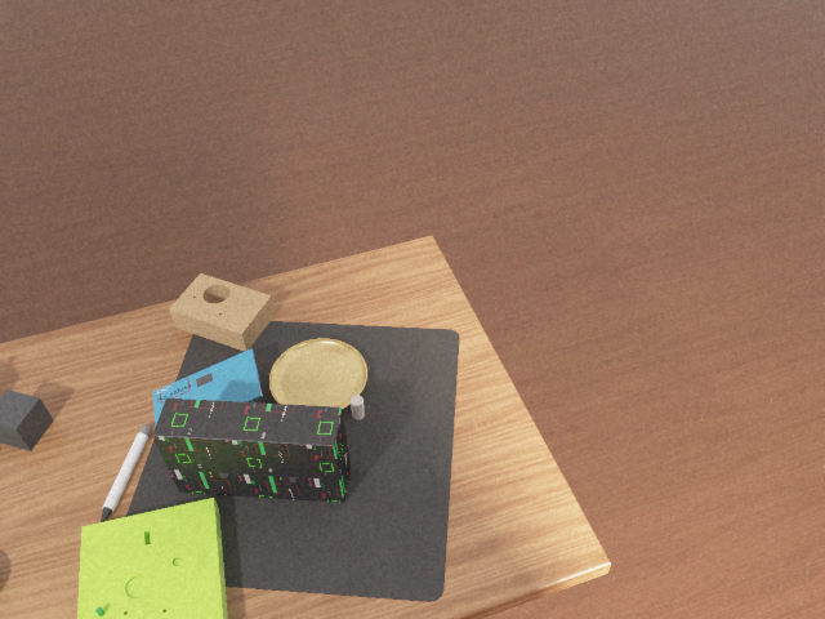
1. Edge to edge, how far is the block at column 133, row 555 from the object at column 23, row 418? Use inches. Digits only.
6.7
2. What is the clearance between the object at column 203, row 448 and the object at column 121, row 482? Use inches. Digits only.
2.6
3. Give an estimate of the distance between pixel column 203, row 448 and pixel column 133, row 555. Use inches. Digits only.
5.7
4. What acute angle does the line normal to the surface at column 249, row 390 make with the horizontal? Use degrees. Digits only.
74
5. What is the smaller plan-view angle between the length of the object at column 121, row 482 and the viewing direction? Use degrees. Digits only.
11
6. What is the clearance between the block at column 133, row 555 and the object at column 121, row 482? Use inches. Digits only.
0.4
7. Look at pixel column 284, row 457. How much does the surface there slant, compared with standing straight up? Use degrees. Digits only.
0
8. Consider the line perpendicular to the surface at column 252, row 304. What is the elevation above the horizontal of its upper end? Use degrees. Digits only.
90
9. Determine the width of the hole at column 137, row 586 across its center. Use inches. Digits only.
1.1
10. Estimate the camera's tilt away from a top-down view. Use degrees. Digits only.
43
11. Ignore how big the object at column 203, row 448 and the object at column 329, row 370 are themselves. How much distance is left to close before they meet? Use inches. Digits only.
2.5
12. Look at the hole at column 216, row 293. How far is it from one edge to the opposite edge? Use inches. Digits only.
1.6
